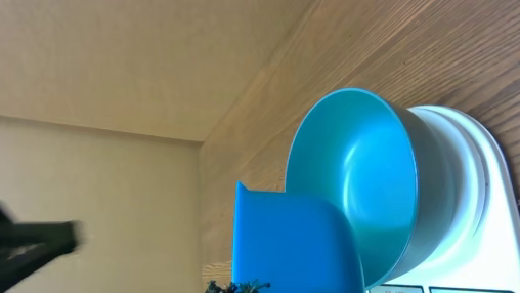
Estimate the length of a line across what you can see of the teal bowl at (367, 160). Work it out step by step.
Real size ~ 15.5 cm
Edges: (314, 106), (433, 249)
Size in pixels = sqrt((433 - 314)**2 + (249 - 106)**2) = 186 px
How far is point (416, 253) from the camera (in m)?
0.23
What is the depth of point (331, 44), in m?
0.46
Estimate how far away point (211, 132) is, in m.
0.94
